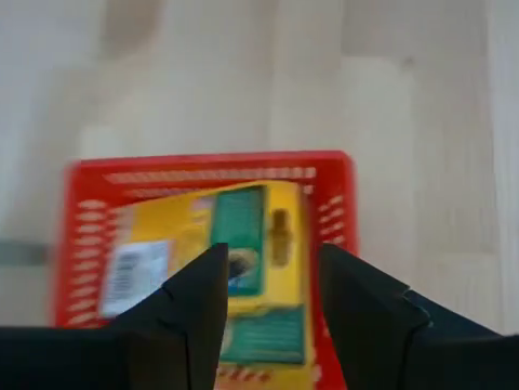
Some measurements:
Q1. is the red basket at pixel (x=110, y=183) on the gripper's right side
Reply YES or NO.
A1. NO

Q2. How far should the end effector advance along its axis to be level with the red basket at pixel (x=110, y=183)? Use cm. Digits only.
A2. 9.7

